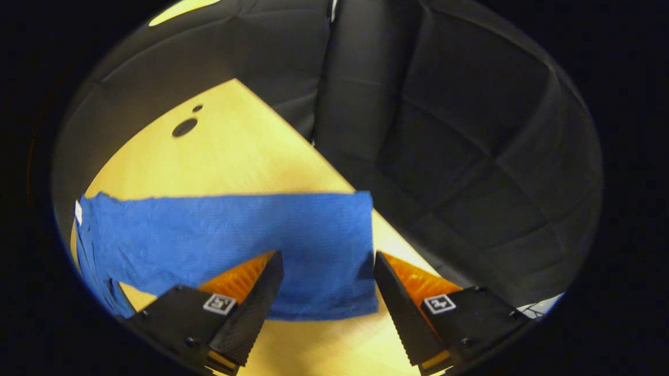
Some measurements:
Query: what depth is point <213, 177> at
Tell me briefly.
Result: Point <213, 177> is at a depth of 21.5 centimeters.
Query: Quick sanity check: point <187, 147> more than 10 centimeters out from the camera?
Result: yes
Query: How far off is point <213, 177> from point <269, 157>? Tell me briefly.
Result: The segment joining point <269, 157> and point <213, 177> has a length of 8.6 centimeters.
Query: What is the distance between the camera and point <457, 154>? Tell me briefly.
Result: From where the picture was taken, point <457, 154> is about 51.0 centimeters away.
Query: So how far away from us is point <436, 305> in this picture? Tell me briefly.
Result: The estimated depth of point <436, 305> from the camera is 6.3 centimeters.
